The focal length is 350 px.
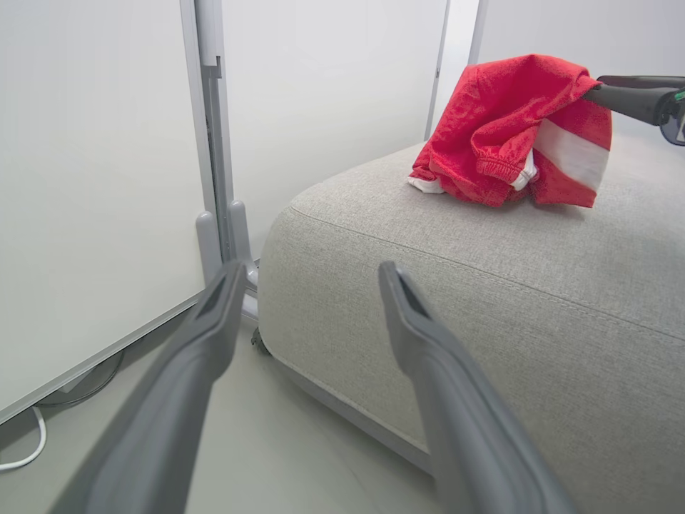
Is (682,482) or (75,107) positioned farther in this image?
(75,107)

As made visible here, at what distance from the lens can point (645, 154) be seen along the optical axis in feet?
2.102

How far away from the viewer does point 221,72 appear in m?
0.574

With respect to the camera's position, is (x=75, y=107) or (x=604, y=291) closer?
(x=604, y=291)

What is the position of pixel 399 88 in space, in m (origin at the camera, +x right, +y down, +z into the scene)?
(0.188, -0.556, 1.145)

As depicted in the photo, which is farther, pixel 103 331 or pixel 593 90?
pixel 103 331

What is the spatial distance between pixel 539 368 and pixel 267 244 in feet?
1.088

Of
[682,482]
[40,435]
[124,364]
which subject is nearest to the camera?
[682,482]

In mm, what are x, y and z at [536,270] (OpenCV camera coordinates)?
(166, 11, 306)

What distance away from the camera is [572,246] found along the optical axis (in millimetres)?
319

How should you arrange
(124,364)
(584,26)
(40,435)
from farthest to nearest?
(584,26), (124,364), (40,435)

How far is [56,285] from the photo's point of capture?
45.2 cm

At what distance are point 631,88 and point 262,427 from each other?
0.591 meters

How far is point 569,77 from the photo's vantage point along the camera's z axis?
30.1cm

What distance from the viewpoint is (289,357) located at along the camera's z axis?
1.581 feet

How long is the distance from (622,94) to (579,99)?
0.034 meters

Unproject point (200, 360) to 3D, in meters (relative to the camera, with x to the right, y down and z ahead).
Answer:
(-0.030, 0.022, 0.073)

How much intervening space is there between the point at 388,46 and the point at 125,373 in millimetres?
1056

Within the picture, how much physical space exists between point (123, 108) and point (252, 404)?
49.0cm

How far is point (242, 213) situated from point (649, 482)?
2.239ft

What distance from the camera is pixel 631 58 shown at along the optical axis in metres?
0.964

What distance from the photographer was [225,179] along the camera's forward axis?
65.7cm

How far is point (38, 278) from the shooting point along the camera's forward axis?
1.411ft
